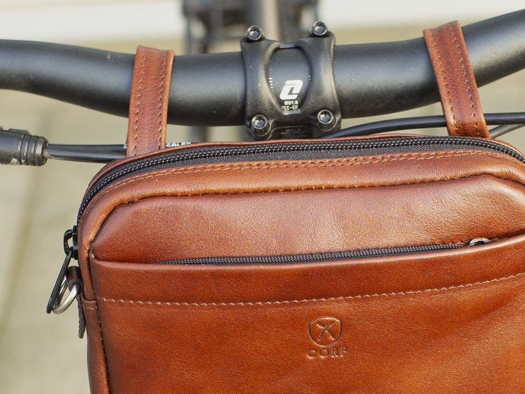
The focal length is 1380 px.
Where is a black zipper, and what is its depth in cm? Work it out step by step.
Location: (293, 152)
Edge pixels: (86, 192), (523, 155)
Span in the image = sqrt((523 - 86)^2 + (192 - 155)^2) = 439 px
Actual span: about 18.5 cm
Distance = focal length * actual span / span in the image = 1380 * 18.5 / 439 = 58.2 cm
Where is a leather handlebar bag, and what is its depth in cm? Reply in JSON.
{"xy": [319, 299], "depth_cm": 58.3}
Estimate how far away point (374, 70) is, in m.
0.626
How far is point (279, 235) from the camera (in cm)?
57.1
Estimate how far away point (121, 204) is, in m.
0.577
